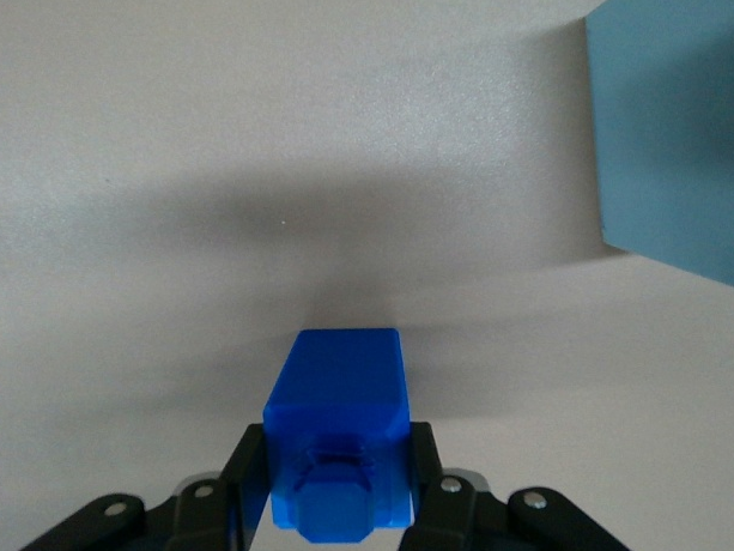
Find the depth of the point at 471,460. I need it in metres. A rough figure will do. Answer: 0.23 metres
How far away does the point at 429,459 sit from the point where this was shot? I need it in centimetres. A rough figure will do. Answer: 12 centimetres
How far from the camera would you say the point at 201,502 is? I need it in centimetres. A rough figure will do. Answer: 10 centimetres
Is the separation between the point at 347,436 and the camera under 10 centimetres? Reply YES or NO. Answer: NO
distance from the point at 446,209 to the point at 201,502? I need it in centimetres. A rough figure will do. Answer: 14 centimetres
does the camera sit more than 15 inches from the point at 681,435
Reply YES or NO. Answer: NO
